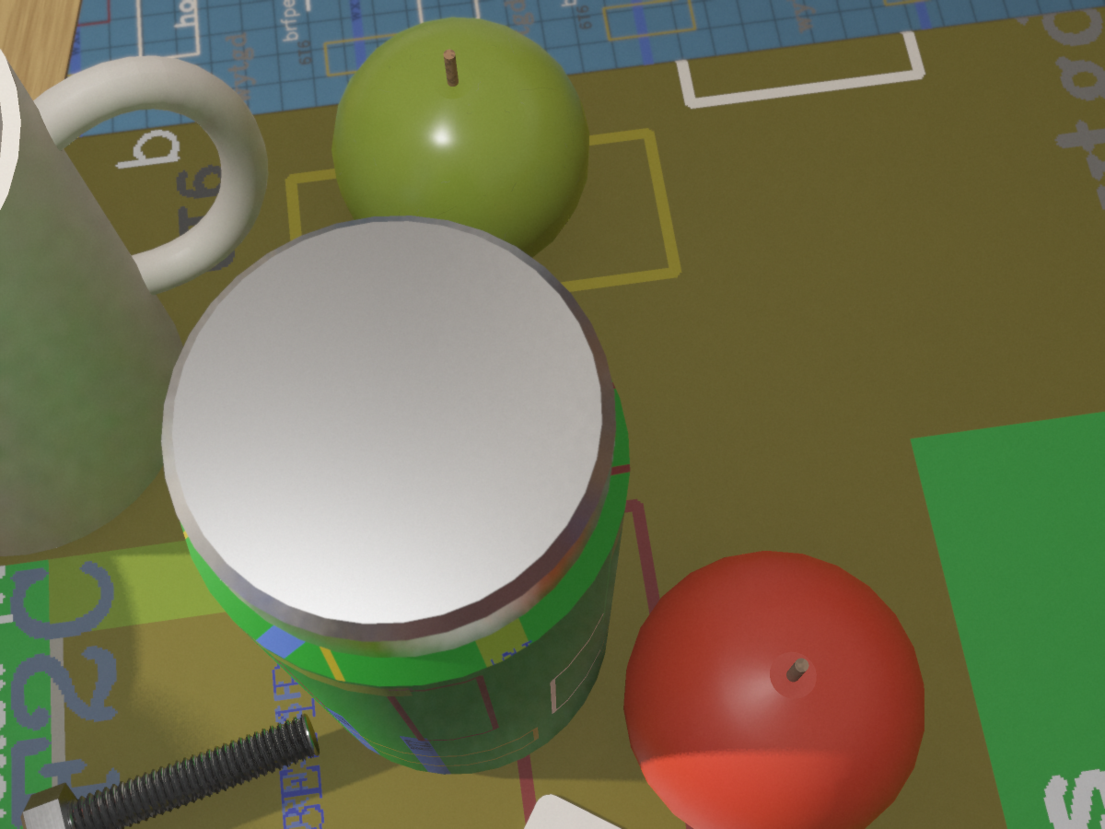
lens-to-mug seen at (97, 295) distance:
11 inches
the bolt seen at (174, 781) / the jar seen at (407, 484) distance:
6 inches
depth separation the jar seen at (407, 484) to the spot at pixel (669, 731):
3 inches
viewer distance to the bolt seen at (174, 781):
12 inches
front-most of the spot at pixel (488, 442), the spot at pixel (262, 91):
the spot at pixel (488, 442)
the spot at pixel (726, 551) or the spot at pixel (715, 570) farther away:
the spot at pixel (726, 551)
